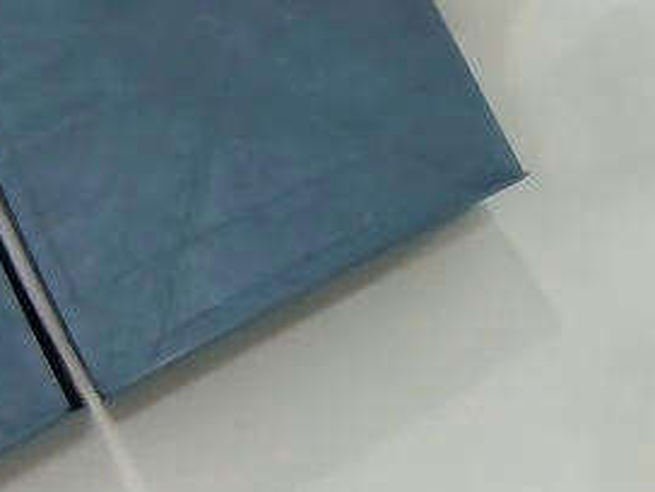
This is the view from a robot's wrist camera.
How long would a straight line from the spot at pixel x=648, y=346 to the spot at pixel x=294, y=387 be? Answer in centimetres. Approximately 18.6 centimetres.
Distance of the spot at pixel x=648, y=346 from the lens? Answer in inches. It's 17.1 inches away.
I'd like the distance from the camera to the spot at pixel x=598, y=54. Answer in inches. Roughly 20.0 inches from the viewpoint.
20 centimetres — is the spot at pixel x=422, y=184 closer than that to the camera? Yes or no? No
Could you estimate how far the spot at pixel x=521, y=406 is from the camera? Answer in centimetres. About 41.7 centimetres.
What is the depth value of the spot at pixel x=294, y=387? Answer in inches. The spot at pixel x=294, y=387 sits about 16.3 inches away.
